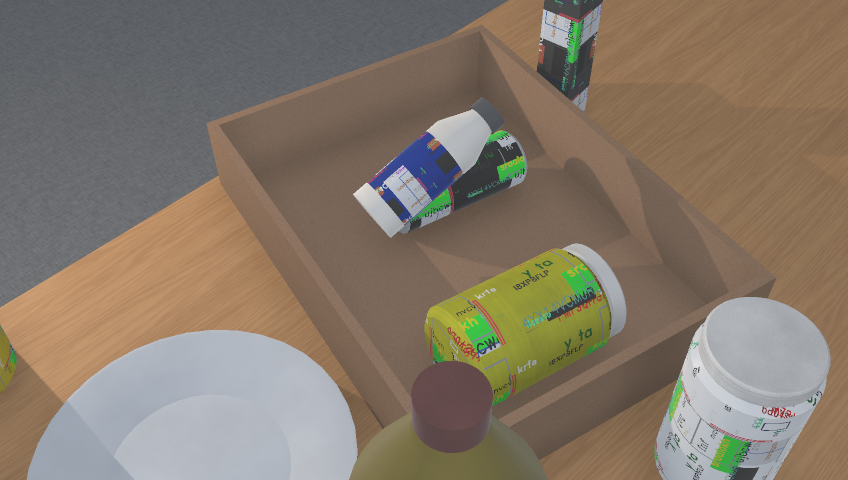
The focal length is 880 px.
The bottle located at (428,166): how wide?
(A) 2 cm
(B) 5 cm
B
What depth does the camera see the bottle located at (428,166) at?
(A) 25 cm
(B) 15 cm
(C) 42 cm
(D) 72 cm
D
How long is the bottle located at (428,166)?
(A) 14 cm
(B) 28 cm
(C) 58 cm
A
